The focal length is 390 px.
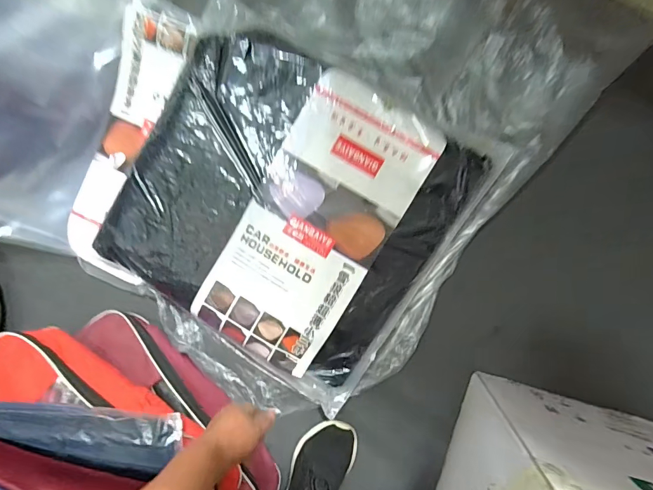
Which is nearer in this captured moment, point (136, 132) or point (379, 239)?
point (379, 239)

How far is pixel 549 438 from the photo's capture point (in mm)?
500

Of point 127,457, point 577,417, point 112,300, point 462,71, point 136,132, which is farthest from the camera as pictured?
point 112,300

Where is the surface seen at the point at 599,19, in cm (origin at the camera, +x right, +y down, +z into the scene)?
(38.4, -31.9, 58.7)

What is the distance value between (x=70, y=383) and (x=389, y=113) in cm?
66.6

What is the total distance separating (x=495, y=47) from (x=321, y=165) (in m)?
0.325

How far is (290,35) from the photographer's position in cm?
66.5

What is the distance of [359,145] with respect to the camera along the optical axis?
0.652m

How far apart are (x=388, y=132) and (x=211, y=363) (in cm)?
51.2

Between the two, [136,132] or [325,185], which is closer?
[325,185]

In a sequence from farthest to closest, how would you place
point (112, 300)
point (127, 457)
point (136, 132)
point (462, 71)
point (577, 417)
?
point (112, 300) > point (136, 132) > point (462, 71) > point (577, 417) > point (127, 457)

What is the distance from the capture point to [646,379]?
685 millimetres

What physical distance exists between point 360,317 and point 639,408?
0.472m

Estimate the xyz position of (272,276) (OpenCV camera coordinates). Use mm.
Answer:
(-93, 53, 661)

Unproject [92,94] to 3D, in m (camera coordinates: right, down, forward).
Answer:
(-0.443, -0.285, 0.716)

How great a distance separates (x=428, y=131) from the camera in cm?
64.5

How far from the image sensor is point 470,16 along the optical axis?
2.075 ft

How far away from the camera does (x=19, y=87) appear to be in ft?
2.061

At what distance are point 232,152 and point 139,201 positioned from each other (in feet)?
0.617

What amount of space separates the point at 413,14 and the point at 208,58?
339mm

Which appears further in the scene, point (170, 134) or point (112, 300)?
point (112, 300)

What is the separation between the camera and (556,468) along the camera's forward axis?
43.5 cm

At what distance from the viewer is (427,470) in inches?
28.42
